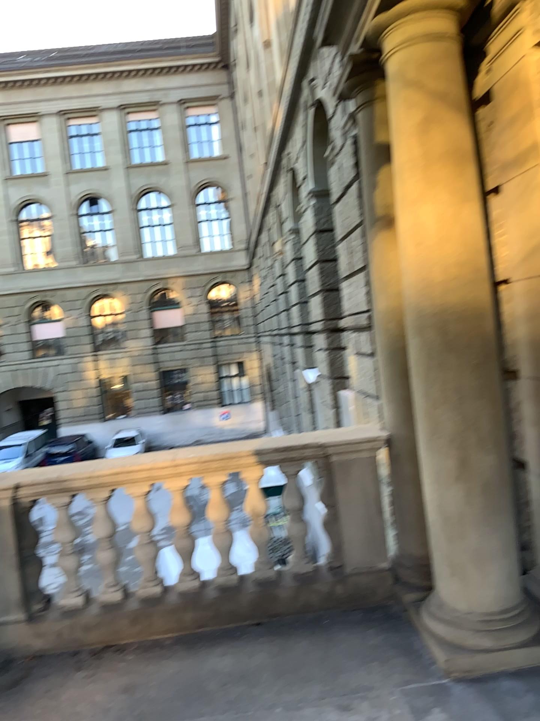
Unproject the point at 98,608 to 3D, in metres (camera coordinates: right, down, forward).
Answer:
(-0.99, 1.48, 3.46)

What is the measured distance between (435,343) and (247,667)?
185cm

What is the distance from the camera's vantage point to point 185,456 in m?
3.48

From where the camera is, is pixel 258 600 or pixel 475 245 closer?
pixel 475 245

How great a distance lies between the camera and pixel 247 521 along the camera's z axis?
352 cm

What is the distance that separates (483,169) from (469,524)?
187cm

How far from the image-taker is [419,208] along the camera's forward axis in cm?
279

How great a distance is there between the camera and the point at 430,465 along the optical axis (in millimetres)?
2838

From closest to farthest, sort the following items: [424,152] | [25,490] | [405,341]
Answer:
[424,152], [405,341], [25,490]

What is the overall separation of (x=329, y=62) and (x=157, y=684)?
12.2ft

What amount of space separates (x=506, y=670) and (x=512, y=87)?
8.91ft

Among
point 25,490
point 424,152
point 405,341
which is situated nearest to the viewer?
point 424,152

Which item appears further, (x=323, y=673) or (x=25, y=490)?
(x=25, y=490)

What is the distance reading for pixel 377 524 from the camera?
3.53 metres

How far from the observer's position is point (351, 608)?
11.2 feet

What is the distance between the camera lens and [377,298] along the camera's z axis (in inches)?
139

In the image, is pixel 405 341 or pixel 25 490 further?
pixel 25 490

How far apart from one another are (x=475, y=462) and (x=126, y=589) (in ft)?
6.97

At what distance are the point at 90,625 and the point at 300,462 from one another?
152 centimetres

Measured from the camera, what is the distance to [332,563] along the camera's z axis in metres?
3.52

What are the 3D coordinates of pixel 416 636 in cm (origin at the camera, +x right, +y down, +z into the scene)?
(75, 144, 303)

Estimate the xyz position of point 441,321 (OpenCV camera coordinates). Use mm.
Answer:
(798, -146, 2756)

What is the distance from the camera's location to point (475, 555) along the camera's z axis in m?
2.80
